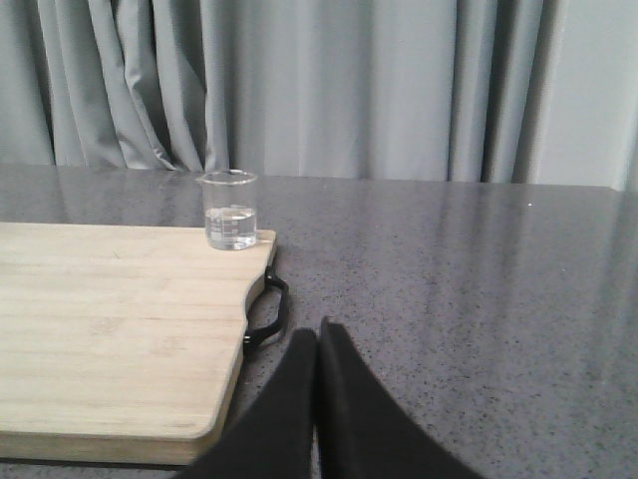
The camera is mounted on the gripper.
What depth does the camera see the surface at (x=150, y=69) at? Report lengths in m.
0.726 metres.
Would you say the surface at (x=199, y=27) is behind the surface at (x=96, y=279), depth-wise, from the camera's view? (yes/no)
Yes.
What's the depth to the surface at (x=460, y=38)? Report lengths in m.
0.697 metres.
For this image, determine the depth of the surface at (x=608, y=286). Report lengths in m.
0.404 metres.
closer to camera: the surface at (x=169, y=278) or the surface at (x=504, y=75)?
The surface at (x=169, y=278).
